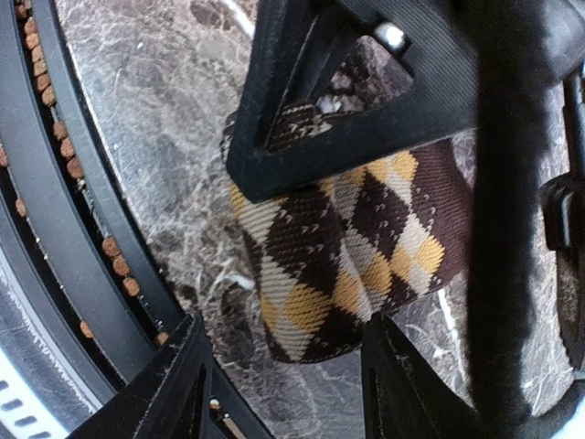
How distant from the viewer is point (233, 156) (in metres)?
0.091

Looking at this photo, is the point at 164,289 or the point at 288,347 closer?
the point at 288,347

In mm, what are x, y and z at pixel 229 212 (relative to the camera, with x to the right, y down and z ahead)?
(-20, -3, 116)

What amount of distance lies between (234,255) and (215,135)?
0.149ft

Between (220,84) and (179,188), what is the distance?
4.2cm

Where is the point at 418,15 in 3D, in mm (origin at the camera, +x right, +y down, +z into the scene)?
(24, -36, 43)

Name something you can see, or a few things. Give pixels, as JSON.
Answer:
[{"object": "brown-and-cream checkered sock", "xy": [348, 246]}]

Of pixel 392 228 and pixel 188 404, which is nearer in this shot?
pixel 188 404

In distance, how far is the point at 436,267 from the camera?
0.117 m

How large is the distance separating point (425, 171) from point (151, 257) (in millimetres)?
116

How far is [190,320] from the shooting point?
0.235 ft

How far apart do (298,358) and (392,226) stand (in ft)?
0.188

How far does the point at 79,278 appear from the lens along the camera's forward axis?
10.2 cm

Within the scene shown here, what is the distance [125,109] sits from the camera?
0.101m

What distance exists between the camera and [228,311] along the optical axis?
120 mm

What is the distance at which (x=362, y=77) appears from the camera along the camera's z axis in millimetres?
123

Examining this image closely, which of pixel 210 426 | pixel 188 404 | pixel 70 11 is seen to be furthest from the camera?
pixel 210 426

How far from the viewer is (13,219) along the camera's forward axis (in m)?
0.092
